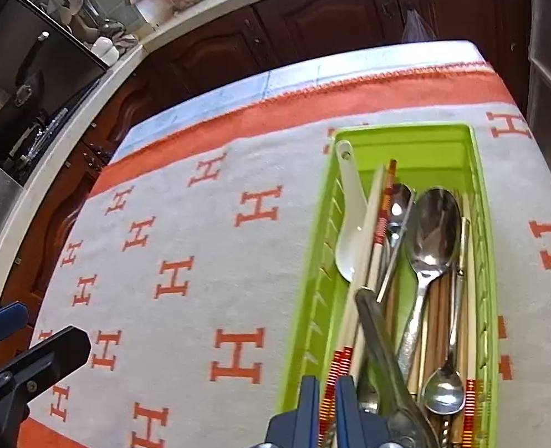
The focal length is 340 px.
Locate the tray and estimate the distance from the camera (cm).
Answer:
(482, 226), 19.4 cm

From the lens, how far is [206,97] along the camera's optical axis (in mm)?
590

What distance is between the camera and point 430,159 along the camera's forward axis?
273 mm

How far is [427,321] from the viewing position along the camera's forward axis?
19.7 centimetres

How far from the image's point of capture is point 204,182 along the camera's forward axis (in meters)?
0.408

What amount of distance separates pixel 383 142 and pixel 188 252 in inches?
8.51

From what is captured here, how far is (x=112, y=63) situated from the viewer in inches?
35.48

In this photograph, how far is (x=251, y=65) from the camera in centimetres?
94.4

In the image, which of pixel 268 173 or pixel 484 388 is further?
pixel 268 173

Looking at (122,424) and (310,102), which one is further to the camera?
(310,102)

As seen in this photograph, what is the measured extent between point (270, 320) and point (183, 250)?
141 mm

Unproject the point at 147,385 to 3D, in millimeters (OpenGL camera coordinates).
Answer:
(-121, -138, -267)

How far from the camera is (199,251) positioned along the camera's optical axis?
0.337m

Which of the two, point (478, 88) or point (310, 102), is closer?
point (478, 88)

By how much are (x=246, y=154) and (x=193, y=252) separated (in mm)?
136

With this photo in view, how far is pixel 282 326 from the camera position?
0.247 m

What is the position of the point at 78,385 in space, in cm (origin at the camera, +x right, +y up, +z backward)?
(-23.5, -16.6, -31.0)

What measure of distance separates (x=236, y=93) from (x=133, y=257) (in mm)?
319
